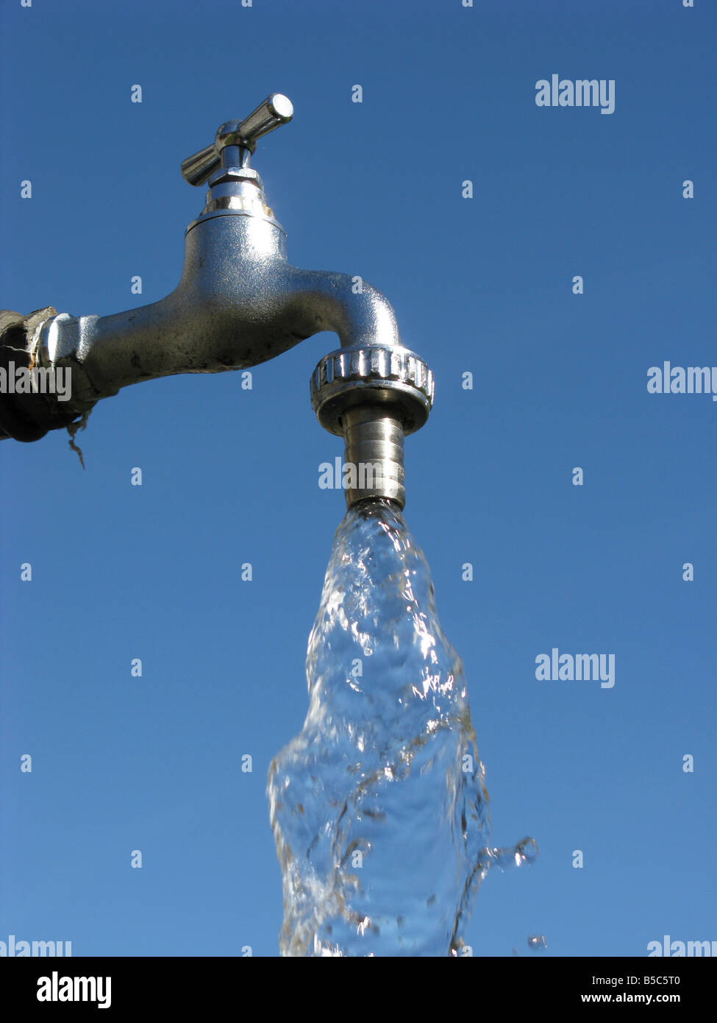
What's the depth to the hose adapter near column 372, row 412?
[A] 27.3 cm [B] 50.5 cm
B
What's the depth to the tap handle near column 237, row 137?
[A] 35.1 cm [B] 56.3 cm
B
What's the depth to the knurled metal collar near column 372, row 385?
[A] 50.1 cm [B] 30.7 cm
A
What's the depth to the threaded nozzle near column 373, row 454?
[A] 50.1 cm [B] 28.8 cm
A
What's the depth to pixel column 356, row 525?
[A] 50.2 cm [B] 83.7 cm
A
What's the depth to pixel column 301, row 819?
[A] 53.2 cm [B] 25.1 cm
A
